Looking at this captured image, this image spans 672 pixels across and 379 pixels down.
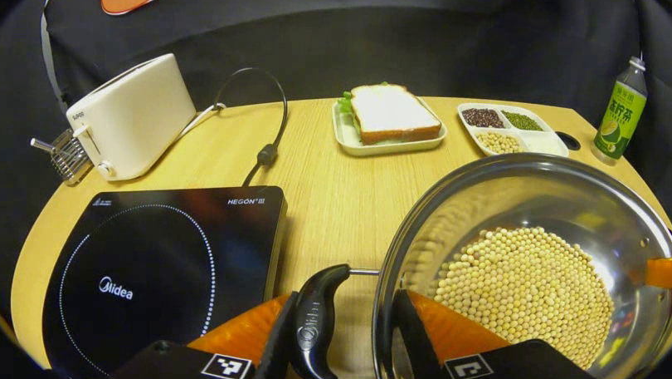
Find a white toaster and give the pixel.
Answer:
[131, 116]

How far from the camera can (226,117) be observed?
17.32 inches

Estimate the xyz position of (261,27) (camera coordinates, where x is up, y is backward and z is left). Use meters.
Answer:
(0.348, -0.403, 0.150)

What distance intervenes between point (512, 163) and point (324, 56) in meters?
0.42

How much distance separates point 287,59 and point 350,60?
124 mm

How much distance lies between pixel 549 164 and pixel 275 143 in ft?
1.04

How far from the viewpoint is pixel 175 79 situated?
36.4 centimetres

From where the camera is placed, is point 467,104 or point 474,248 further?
point 467,104

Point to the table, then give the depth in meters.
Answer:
(333, 199), 0.266 meters

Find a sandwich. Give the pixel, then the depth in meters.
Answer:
(389,119), 0.312 meters

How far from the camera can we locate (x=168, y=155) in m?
0.37

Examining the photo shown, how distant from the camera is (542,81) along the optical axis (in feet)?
1.42

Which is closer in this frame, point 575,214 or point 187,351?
point 187,351

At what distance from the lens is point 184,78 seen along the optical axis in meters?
0.47

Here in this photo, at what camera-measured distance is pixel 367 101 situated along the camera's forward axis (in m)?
0.34

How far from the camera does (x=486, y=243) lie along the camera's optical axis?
19.0cm

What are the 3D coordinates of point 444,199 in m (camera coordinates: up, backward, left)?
(-0.008, -0.166, -0.072)

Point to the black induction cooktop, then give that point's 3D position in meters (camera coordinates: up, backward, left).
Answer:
(158,273), at (-0.071, -0.158, 0.134)

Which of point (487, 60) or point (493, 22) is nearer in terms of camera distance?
point (493, 22)

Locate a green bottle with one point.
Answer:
[619,115]

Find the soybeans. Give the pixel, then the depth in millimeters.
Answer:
(524, 293), 152 millimeters

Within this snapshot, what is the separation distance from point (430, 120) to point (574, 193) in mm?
201

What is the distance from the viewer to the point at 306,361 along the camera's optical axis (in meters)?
0.10
